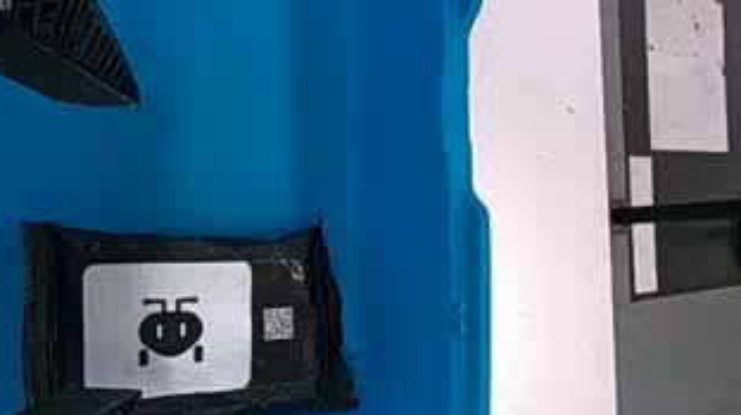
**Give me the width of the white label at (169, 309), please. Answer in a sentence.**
The real width of the white label at (169, 309) is roughly 6.7 cm.

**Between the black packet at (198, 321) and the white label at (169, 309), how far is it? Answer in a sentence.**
Between the white label at (169, 309) and the black packet at (198, 321), the distance is 1.3 cm.

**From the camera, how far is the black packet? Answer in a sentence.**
In camera coordinates, the black packet has a depth of 22.3 cm.

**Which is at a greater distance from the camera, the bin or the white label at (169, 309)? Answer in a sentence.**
Between the bin and the white label at (169, 309), the object deeper in the scene is the bin.

